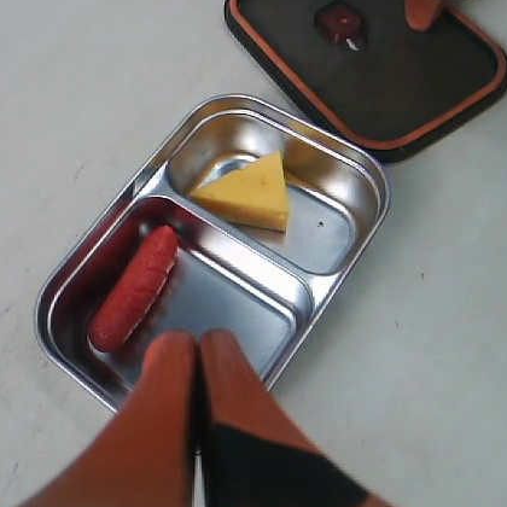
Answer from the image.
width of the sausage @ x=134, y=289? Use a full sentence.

To fit around the sausage @ x=134, y=289, the fingers should spread 3.0 centimetres.

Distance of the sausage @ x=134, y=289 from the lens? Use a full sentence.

From the viewpoint of this photo, the sausage @ x=134, y=289 is 39.8 centimetres away.

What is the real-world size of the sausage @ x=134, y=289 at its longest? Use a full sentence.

Lengthwise, the sausage @ x=134, y=289 comes in at around 9.6 centimetres.

